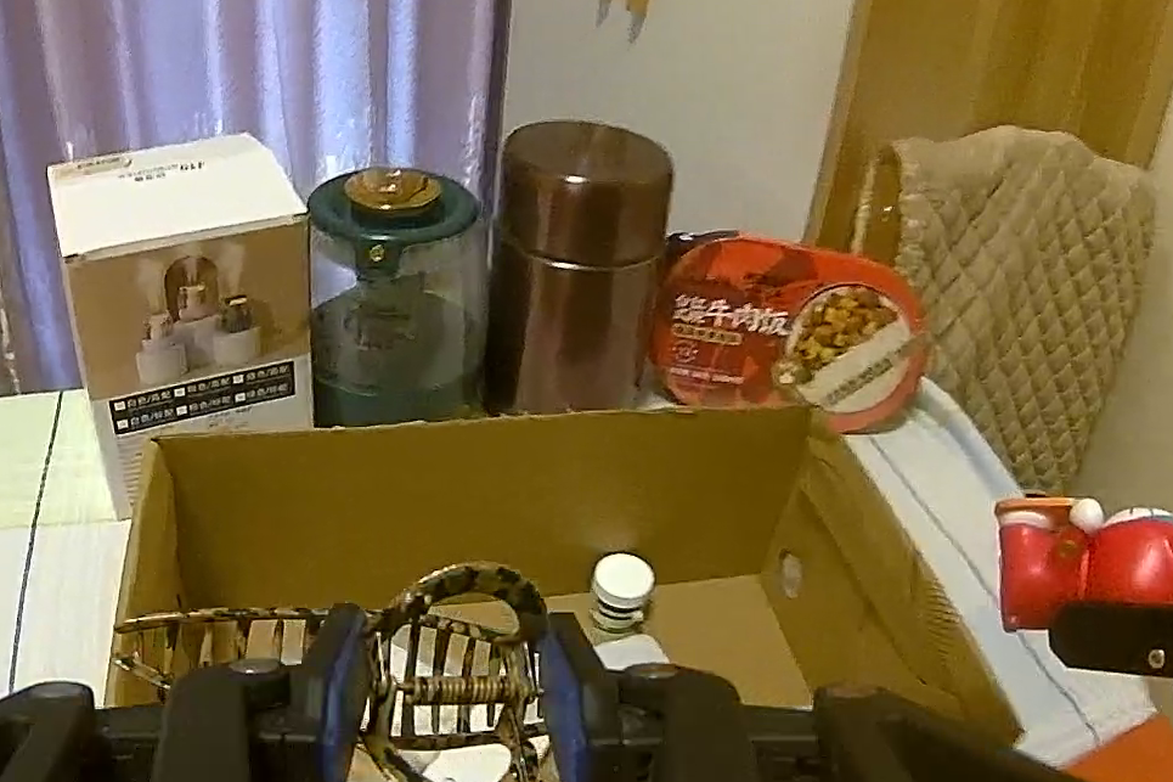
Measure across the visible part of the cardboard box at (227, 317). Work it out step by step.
Actual span ~ 12.8 cm
Opposite edges: (76, 343), (309, 303)
Span in the image = sqrt((309 - 76)**2 + (343 - 303)**2) = 236 px
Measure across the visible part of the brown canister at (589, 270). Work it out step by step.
Actual span ~ 10.3 cm
Opposite edges: (494, 262), (659, 276)
Span in the image = sqrt((659 - 494)**2 + (276 - 262)**2) = 166 px
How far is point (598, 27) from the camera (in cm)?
101.6
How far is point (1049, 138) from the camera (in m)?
0.660
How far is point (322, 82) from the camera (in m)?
1.305
